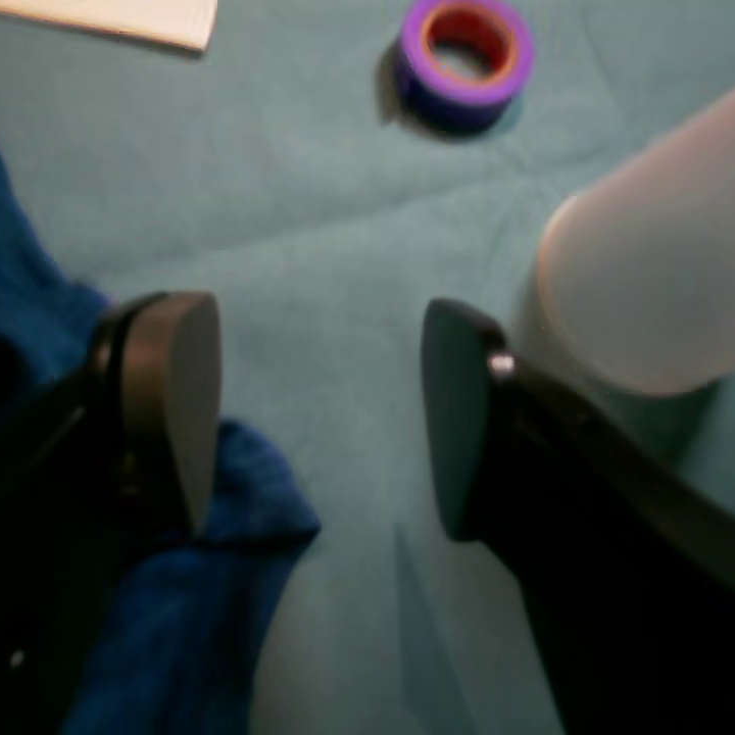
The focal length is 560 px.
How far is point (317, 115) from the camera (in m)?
0.20
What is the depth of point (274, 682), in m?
0.16
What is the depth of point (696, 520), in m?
0.06
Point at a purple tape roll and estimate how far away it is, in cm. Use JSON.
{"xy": [458, 103], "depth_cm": 19.3}
